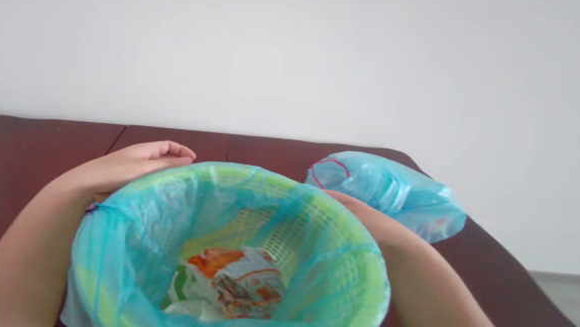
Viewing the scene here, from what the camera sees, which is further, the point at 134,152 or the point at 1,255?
the point at 134,152

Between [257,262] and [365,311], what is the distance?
13.3 cm

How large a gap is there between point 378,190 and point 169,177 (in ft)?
0.982

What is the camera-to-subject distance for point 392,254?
371mm

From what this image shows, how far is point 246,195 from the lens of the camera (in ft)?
1.257

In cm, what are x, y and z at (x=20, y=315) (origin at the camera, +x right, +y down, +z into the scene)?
(-22.8, 17.5, 23.2)

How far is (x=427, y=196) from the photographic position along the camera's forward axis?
517 millimetres

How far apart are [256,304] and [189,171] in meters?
0.202

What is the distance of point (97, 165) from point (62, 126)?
0.608 meters

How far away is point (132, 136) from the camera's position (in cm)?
77.7

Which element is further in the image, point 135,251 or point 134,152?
point 134,152

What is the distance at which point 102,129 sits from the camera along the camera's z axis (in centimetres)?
76.0

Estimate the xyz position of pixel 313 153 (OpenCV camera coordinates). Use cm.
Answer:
(6.0, -3.8, 89.1)

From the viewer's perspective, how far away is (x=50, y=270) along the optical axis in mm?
266

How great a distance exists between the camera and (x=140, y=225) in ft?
0.933

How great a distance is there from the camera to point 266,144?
0.832m

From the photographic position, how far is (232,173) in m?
0.373

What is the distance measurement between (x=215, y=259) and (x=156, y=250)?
6.6 cm

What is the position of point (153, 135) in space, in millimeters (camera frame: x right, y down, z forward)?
(-364, -99, 785)

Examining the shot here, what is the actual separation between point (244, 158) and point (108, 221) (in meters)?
0.539

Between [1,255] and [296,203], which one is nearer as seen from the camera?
[1,255]
